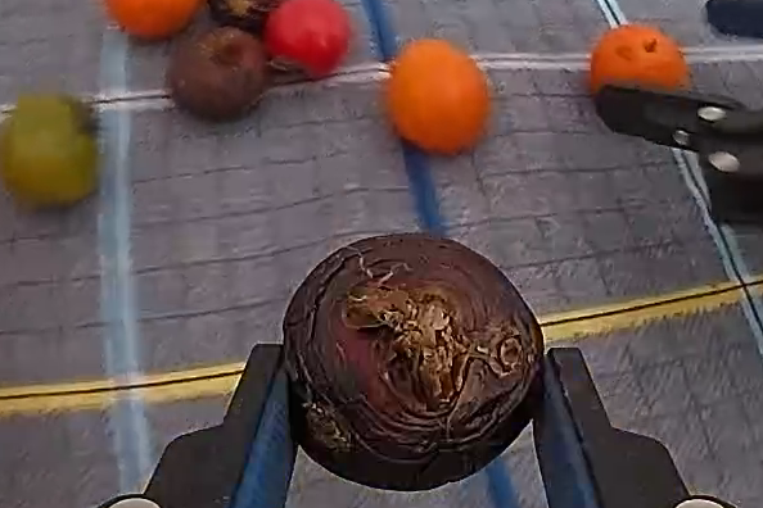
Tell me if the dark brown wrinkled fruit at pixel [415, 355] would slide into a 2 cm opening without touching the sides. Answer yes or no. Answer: no
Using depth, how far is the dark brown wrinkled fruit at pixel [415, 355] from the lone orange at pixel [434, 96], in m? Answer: 0.153 m
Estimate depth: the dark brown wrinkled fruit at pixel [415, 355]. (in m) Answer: 0.107 m
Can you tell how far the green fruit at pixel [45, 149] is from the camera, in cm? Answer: 22.1 cm
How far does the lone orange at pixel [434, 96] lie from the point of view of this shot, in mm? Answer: 252 mm
